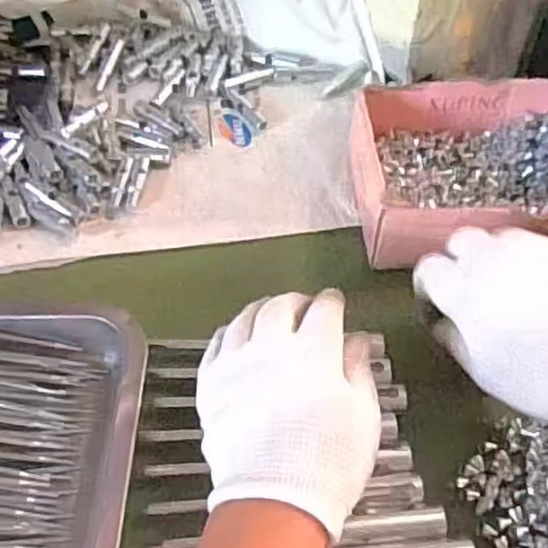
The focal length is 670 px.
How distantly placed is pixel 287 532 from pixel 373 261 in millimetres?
223

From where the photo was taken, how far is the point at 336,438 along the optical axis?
0.291 metres

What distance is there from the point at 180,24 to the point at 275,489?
0.488m

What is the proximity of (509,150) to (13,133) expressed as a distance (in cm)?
38.2

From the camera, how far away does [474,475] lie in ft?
1.181

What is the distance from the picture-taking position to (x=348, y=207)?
0.495 meters

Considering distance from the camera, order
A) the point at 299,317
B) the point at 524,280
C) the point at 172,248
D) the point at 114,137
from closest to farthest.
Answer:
the point at 524,280 < the point at 299,317 < the point at 172,248 < the point at 114,137

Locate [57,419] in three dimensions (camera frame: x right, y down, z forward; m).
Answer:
(-0.123, 0.083, 0.373)

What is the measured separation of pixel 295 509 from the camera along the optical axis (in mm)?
270

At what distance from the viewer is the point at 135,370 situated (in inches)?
14.26

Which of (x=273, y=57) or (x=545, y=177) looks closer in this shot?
(x=545, y=177)

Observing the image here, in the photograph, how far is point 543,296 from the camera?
0.311 metres

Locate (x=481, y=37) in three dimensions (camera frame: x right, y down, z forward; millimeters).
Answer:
(149, -169, 505)

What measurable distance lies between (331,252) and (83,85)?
0.272 m

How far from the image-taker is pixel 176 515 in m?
0.350

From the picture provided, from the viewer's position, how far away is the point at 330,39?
595 millimetres

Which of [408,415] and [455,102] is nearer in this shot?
[408,415]

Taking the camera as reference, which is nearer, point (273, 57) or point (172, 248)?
point (172, 248)

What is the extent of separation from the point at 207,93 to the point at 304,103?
3.21 inches

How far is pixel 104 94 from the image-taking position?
22.57 inches

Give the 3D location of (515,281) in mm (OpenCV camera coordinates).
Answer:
(114, 4, 324)

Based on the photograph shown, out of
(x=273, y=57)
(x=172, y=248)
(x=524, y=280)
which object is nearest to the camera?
(x=524, y=280)

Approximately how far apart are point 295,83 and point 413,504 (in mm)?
376
